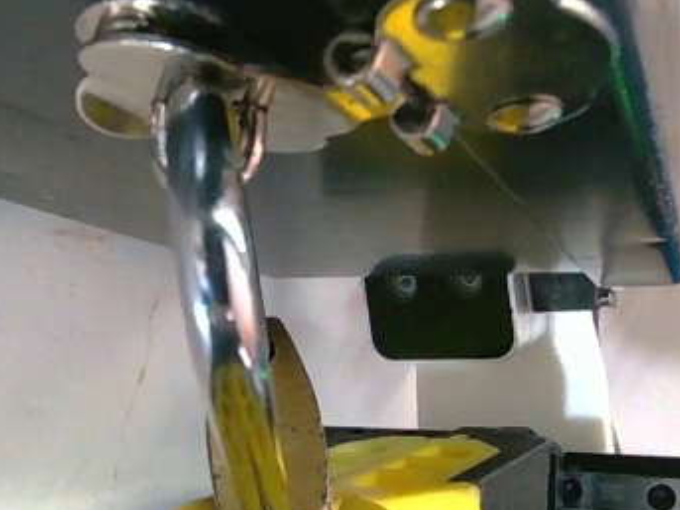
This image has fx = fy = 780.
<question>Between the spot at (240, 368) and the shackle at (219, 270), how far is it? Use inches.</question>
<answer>About 0.4 inches.</answer>
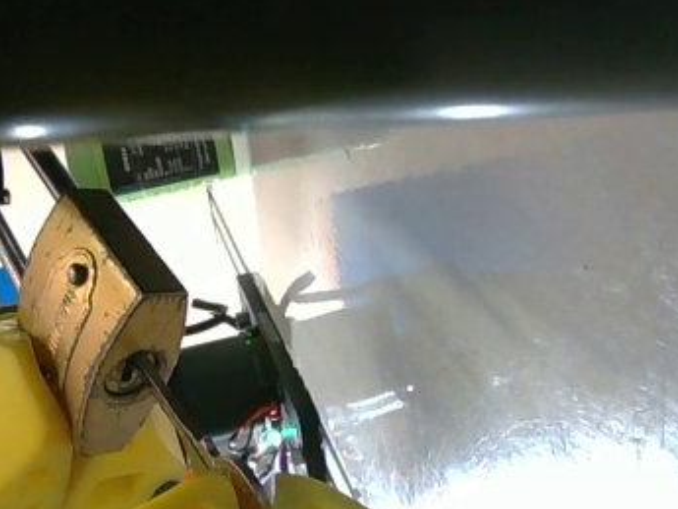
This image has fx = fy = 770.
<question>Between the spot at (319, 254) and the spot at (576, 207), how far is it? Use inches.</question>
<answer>About 7.6 inches.</answer>
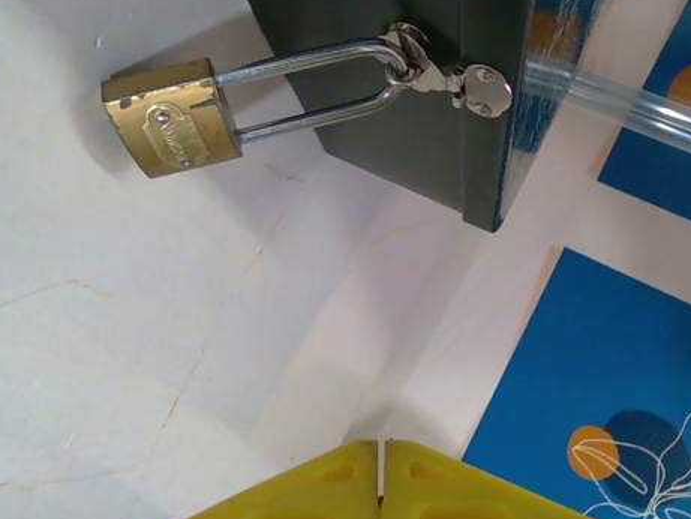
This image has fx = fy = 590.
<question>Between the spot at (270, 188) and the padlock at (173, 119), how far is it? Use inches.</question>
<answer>About 3.9 inches.</answer>
